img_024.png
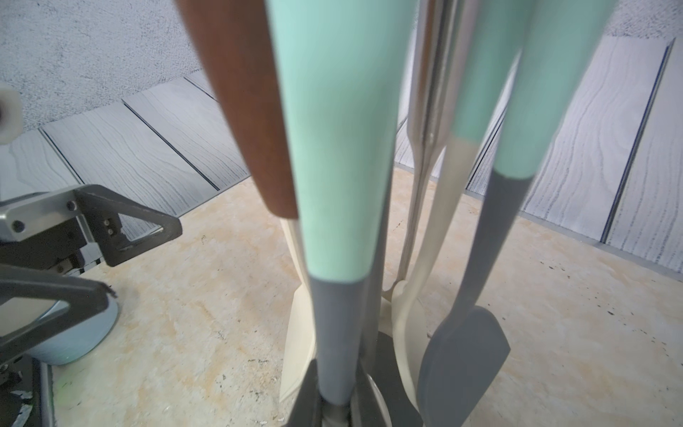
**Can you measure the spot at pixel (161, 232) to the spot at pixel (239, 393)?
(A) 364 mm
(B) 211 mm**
(B)

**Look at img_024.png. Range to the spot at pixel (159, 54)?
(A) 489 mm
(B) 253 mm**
(A)

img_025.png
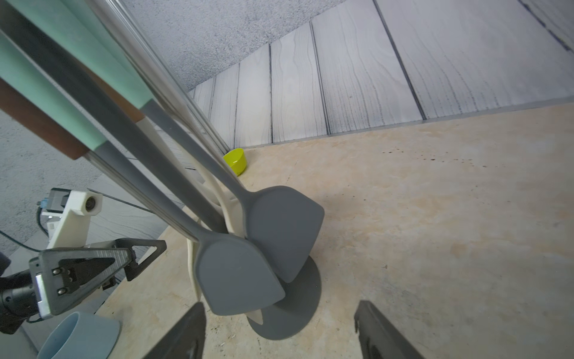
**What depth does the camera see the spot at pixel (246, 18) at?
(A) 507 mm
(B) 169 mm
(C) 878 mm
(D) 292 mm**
(A)

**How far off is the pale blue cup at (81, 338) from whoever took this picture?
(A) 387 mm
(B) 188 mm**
(A)

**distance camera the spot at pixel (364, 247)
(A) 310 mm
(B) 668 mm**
(A)

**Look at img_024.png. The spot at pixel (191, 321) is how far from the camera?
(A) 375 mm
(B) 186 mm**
(A)

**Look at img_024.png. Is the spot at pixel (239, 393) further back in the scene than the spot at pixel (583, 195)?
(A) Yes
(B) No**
(B)

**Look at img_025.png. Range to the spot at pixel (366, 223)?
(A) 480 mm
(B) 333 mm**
(B)

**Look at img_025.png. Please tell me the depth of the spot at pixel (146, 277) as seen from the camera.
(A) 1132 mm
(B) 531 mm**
(B)

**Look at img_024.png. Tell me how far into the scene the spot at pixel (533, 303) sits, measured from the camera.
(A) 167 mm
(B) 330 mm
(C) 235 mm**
(B)

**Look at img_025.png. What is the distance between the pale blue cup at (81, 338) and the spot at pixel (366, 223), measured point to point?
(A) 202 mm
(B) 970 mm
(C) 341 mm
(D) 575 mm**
(D)

